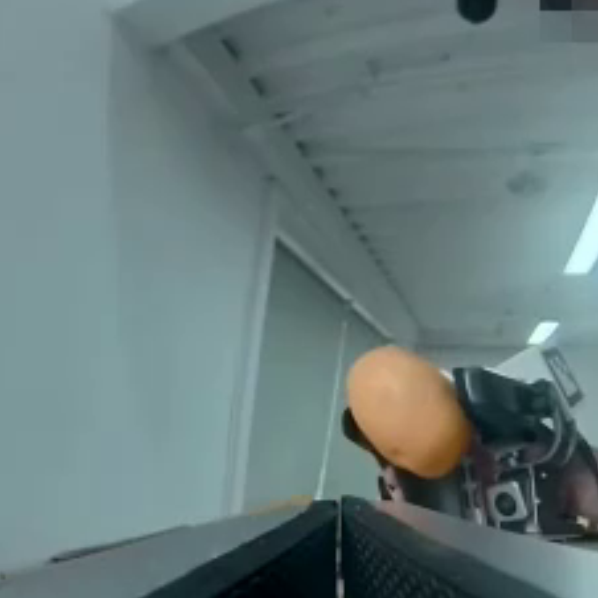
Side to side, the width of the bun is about 85 mm.
